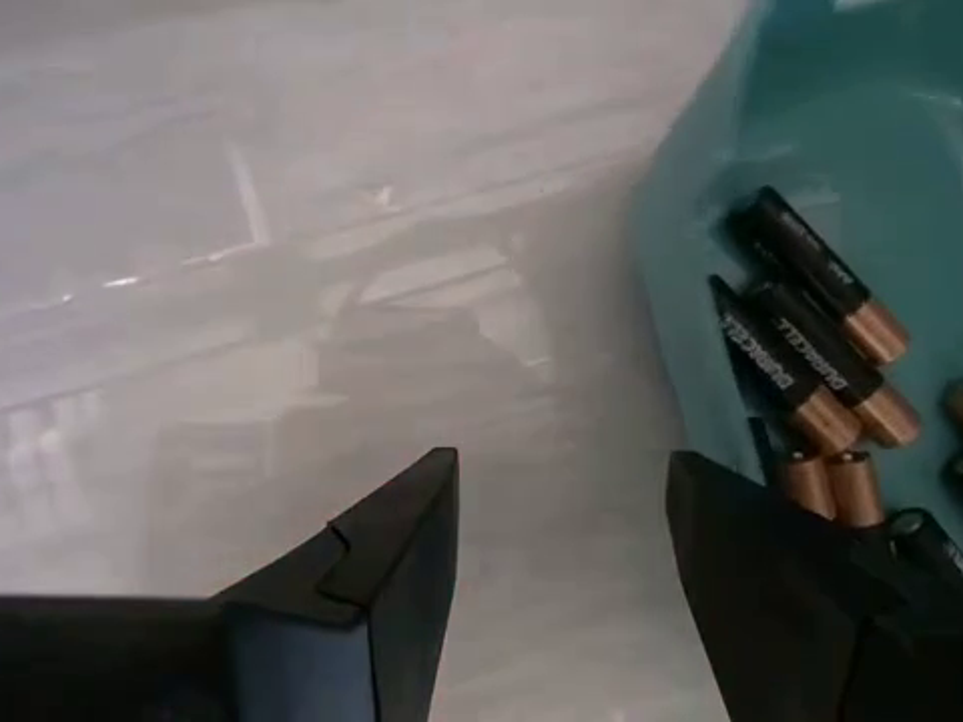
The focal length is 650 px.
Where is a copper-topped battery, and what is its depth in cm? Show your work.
Pixel: (851, 472)
Opposite edges: (847, 451), (863, 527)
Apparent size = sqrt((863 - 847)^2 + (527 - 451)^2) = 78 px
Real size ≈ 1.6 cm
Distance = focal length * real size / apparent size = 650 * 1.6 / 78 = 13.3 cm
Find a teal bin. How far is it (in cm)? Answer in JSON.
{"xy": [917, 111], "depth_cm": 14.4}
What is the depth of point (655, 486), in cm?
13.8
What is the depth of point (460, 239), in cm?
13.2
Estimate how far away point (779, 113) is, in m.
0.14
